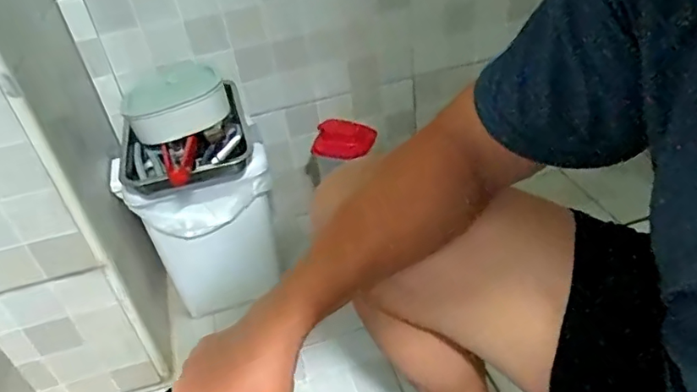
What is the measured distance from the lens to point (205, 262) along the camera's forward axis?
3.490 feet

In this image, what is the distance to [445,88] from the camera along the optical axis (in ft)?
4.36

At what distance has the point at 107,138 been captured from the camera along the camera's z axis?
3.912ft

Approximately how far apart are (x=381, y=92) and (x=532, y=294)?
867 millimetres

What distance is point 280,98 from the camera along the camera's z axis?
3.769 ft

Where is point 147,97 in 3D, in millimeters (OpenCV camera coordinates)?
(-347, -170, 926)

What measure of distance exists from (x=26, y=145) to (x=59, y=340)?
348 mm

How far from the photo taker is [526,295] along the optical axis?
474 mm

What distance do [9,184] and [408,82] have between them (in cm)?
87.3

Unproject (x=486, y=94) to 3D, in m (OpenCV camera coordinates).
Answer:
(0.103, -0.076, 0.399)

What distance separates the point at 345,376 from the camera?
35.88 inches

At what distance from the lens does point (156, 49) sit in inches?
42.56

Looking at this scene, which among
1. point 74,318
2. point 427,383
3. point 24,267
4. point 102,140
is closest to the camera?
point 427,383

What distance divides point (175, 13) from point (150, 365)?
0.67 meters

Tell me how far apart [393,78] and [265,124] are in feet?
1.10

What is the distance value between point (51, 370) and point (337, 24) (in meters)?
0.85

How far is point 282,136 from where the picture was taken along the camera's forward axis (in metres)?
1.17

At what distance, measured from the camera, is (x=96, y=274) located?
31.93 inches

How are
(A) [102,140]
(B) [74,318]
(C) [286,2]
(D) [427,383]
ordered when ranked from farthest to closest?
1. (A) [102,140]
2. (C) [286,2]
3. (B) [74,318]
4. (D) [427,383]

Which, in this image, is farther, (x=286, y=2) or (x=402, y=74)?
(x=402, y=74)

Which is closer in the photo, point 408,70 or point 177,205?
point 177,205

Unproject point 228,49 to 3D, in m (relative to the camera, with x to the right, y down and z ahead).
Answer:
(-0.240, -0.294, 1.075)

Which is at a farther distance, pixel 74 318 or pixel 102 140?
pixel 102 140
